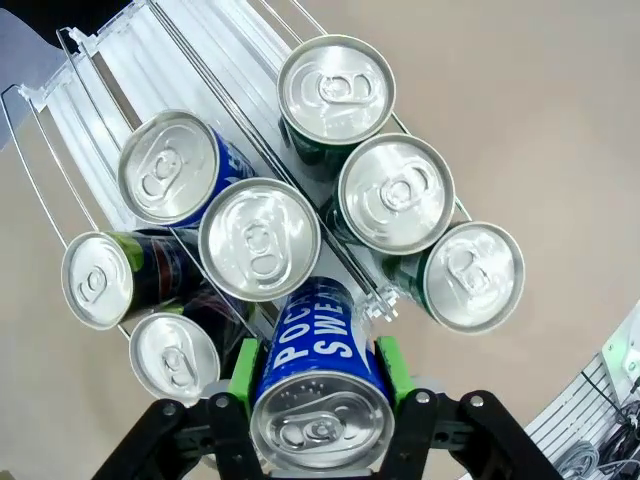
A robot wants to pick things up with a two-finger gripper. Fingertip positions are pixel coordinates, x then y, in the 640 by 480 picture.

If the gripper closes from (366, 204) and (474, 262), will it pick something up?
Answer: No

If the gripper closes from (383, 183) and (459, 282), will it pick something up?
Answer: No

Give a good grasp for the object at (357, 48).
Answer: [[356, 279], [462, 180]]

